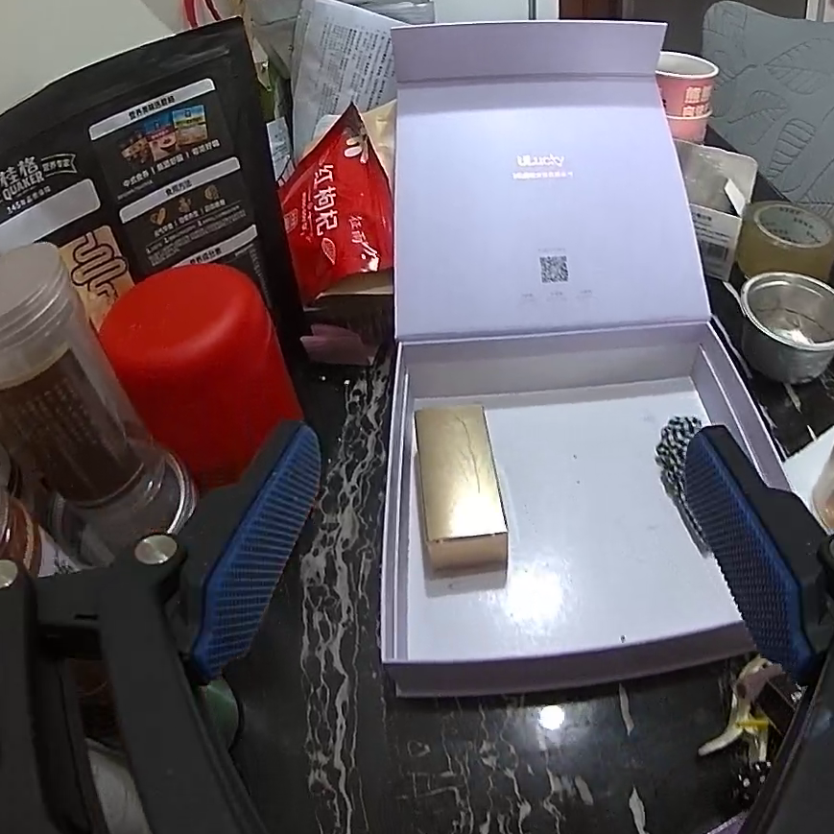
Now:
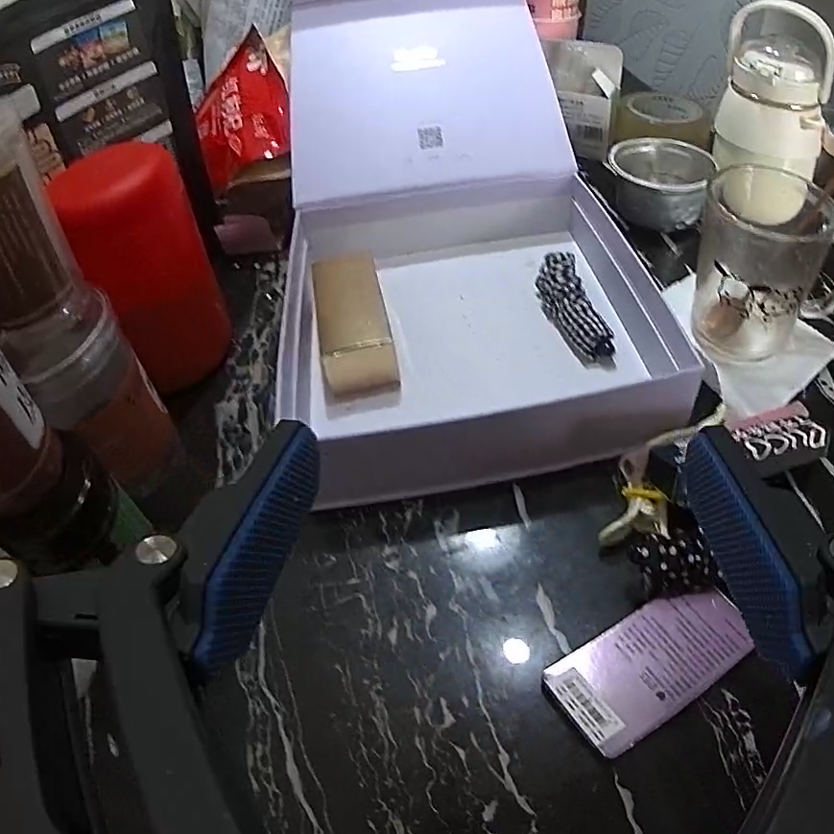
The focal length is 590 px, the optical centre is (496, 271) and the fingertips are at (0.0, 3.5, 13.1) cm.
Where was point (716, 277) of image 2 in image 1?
out of view
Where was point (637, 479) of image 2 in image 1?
[747, 705]
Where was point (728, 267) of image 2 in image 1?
out of view
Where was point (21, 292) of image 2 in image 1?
[84, 479]
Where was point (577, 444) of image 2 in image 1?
[688, 646]
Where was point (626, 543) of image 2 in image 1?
[724, 754]
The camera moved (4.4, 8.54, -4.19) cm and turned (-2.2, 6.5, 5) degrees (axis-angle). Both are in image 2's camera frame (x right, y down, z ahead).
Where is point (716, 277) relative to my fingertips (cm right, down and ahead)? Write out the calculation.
In image 1: out of view, so can't triangulate
Depth by eye ≈ 33.7 cm
Right of the camera ≈ 13.2 cm
Down from the camera ≈ 0.4 cm
From the fingertips = (right, down, depth) - fingertips = (13.2, 0.4, 33.7) - (0.0, 3.5, 13.1) = (13.2, -3.1, 20.6) cm
Would closing now pinch that exact spot? no
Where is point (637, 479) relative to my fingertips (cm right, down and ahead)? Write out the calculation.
In image 1: (747, 705)
Lens distortion: too large to triangulate
Depth by eye ≈ 26.6 cm
Right of the camera ≈ 6.8 cm
Down from the camera ≈ 10.0 cm
From the fingertips = (right, down, depth) - fingertips = (6.8, 10.0, 26.6) - (0.0, 3.5, 13.1) = (6.8, 6.5, 13.5) cm
Would closing now pinch that exact spot? no
